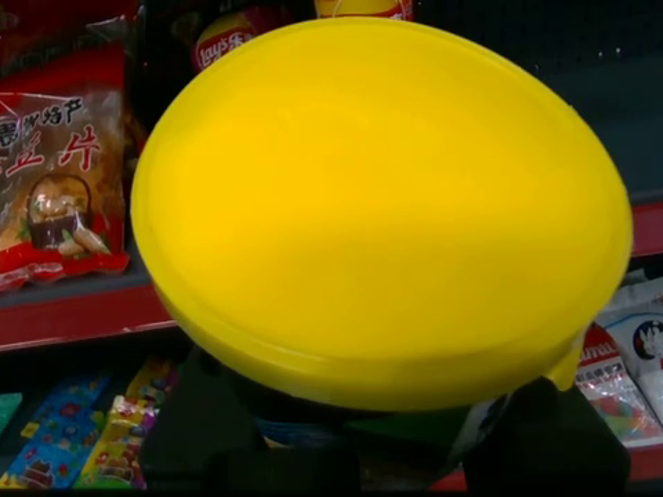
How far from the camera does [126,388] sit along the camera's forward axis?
2.697 feet

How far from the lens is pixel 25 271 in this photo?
42.0 cm

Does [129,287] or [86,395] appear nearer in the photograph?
[129,287]

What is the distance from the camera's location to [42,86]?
0.478 meters

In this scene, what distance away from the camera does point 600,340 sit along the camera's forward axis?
67.6cm

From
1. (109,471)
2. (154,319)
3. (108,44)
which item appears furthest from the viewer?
(109,471)

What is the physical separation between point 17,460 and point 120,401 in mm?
202

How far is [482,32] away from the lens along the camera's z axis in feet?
1.866

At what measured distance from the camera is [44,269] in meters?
0.419

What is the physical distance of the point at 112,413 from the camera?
30.50 inches

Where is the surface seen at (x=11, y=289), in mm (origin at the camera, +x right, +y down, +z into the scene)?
(-308, 39, 423)

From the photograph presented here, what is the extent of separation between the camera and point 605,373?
64.0 cm

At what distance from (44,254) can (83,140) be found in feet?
0.404

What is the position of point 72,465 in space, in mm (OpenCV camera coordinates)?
(-439, 369, 741)

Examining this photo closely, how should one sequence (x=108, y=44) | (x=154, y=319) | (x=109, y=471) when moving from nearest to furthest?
(x=154, y=319) < (x=108, y=44) < (x=109, y=471)

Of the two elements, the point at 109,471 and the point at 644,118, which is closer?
the point at 644,118

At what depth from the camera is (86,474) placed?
701 millimetres

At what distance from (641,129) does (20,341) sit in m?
0.625

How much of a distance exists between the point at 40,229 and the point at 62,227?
2.4 centimetres

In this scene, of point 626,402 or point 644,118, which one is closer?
point 644,118

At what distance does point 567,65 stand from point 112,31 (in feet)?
1.836

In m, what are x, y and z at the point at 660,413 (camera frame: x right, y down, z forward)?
(0.446, 0.224, 0.611)
